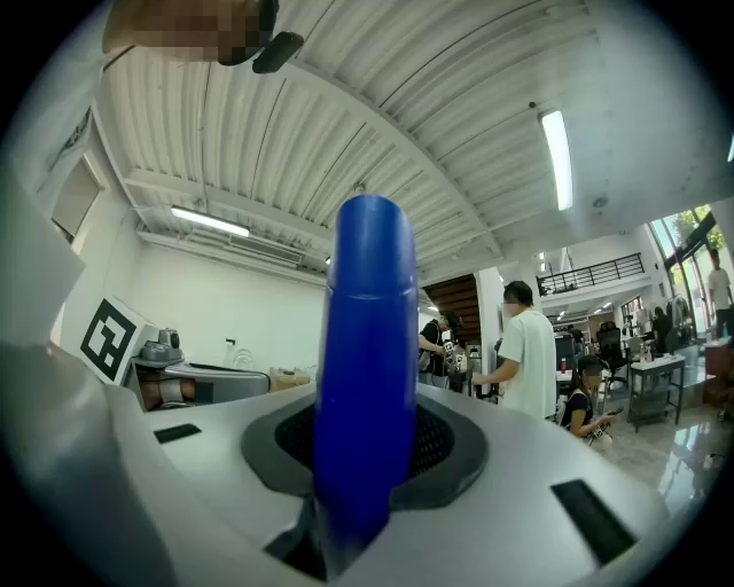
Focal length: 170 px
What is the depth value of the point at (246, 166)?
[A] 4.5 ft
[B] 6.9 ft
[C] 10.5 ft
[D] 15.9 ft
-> A
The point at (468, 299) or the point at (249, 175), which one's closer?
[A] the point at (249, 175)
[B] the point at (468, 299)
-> A
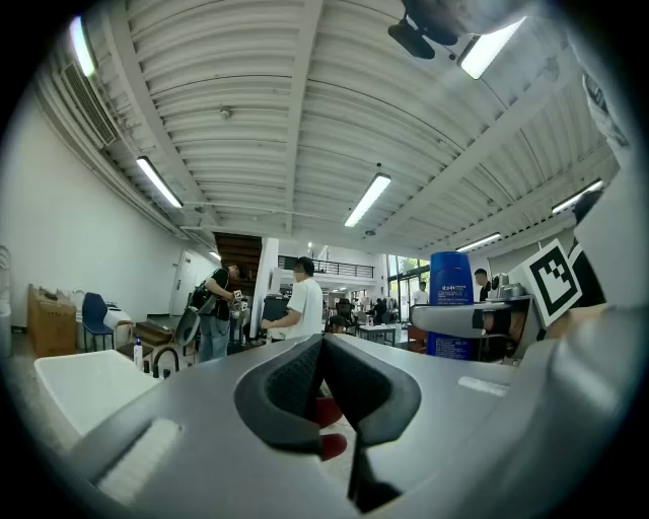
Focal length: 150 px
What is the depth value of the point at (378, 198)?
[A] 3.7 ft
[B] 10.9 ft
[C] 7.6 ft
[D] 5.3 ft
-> C
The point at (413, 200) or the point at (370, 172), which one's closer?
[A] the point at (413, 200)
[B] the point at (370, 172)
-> B
